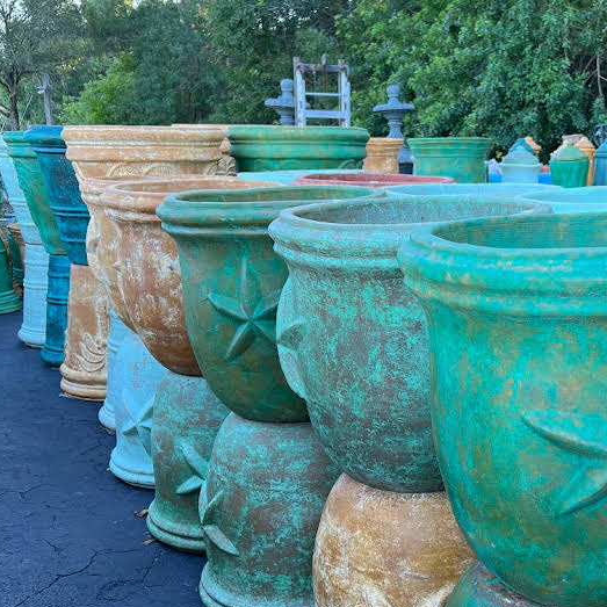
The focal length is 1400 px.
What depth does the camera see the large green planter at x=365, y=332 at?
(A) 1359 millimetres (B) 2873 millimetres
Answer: B
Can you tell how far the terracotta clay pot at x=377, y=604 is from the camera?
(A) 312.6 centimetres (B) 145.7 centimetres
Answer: A
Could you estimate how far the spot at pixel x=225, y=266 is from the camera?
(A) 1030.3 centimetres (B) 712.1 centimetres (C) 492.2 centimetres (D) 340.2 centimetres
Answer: D
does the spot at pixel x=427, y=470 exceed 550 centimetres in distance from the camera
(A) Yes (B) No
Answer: B
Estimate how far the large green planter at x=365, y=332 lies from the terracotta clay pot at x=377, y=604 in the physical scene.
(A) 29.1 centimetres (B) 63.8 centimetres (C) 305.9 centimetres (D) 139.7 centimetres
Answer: B
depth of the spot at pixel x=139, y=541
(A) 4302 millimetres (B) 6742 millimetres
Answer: A
